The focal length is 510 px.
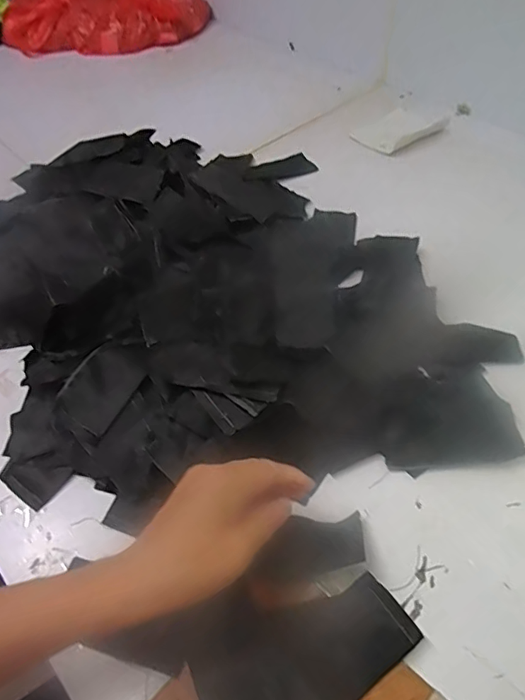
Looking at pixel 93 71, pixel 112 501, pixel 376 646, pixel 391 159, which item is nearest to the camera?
pixel 376 646

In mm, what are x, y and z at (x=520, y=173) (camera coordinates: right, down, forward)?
(360, -245, 741)

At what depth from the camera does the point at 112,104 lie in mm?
1214

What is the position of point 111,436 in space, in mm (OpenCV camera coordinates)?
(-133, 76, 438)

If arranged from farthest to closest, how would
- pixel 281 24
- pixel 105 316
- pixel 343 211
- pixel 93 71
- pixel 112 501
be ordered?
pixel 93 71 → pixel 281 24 → pixel 343 211 → pixel 105 316 → pixel 112 501

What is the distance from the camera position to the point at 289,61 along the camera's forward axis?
41.15 inches

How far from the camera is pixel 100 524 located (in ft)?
1.374

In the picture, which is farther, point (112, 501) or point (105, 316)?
point (105, 316)

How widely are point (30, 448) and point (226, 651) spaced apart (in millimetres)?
248

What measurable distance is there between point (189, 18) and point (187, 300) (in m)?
0.901

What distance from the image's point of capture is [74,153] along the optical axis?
681mm

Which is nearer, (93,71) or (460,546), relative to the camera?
(460,546)

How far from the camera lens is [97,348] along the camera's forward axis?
1.538ft

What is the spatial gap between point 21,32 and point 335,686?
131.8 centimetres

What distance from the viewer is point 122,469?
0.426m

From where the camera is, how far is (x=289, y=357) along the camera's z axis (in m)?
0.459

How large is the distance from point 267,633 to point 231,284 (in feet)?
0.944

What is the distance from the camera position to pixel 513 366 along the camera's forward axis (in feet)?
1.666

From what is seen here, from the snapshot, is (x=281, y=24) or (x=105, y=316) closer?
(x=105, y=316)

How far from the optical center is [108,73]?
3.768 ft

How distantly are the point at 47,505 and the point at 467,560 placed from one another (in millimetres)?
347

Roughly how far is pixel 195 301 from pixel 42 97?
99.5cm

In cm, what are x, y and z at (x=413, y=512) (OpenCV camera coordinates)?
(12.4, 13.4, 41.9)
